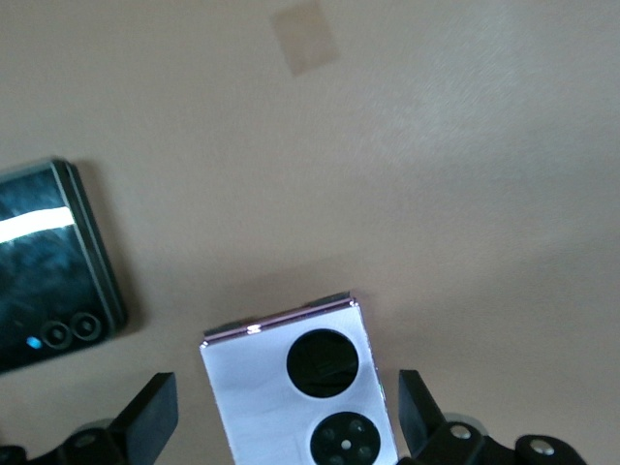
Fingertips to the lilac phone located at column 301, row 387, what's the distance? 0.007 meters
